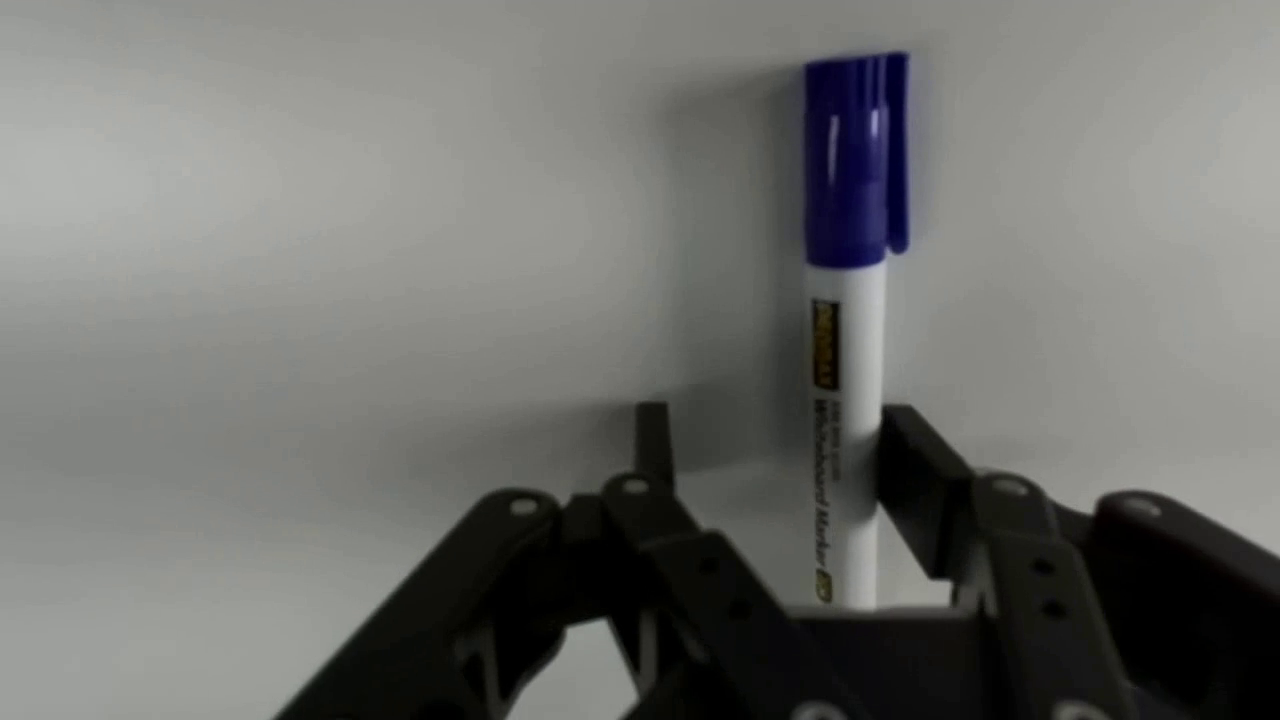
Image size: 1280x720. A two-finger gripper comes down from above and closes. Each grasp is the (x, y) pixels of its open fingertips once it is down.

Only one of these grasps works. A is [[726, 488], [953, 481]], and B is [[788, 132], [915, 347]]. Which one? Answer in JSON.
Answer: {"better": "A", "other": "slips"}

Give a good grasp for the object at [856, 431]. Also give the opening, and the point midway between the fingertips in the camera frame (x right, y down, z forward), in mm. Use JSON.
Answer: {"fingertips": [[749, 362], [928, 352]], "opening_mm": 39, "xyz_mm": [43, -1, 161]}

